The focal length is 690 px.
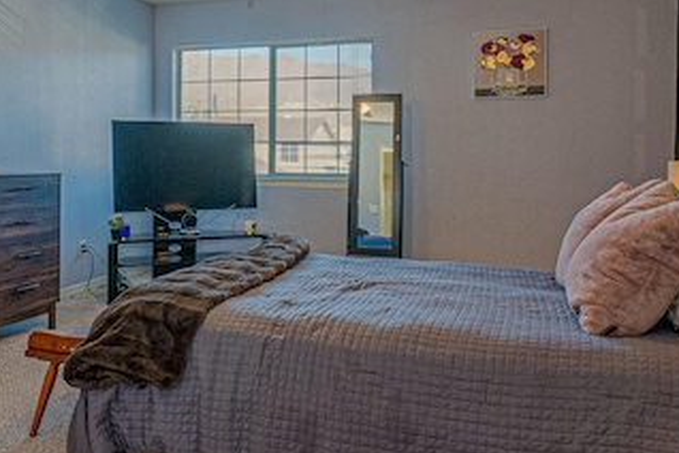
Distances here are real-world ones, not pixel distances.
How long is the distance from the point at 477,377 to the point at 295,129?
410 cm

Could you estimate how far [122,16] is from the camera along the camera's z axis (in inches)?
210

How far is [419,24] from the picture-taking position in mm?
5397

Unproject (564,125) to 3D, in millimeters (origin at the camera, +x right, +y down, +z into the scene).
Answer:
(1611, -763, 5287)

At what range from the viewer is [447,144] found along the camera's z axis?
547 cm

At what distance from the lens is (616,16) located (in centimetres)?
510

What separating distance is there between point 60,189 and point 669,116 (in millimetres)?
4215

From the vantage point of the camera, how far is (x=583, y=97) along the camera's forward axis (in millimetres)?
5232

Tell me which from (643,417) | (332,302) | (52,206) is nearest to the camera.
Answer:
(643,417)

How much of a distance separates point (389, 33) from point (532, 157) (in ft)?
4.69

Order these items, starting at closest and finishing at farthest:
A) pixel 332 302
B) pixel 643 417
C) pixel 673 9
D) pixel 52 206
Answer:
pixel 643 417
pixel 332 302
pixel 52 206
pixel 673 9

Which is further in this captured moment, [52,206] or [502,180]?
[502,180]

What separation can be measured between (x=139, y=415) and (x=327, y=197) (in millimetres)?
3694

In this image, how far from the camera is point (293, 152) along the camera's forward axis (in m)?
5.85

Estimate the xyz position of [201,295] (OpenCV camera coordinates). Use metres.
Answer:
(-0.46, 0.23, 2.28)

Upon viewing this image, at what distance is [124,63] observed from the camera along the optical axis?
5444 mm

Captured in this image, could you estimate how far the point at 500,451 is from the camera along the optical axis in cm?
195

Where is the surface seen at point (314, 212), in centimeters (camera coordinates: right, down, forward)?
(-22, -13, 574)

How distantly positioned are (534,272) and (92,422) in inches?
77.5

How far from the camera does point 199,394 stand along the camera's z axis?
2118mm

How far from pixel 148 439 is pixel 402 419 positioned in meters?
0.78

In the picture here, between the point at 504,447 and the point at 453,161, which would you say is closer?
the point at 504,447
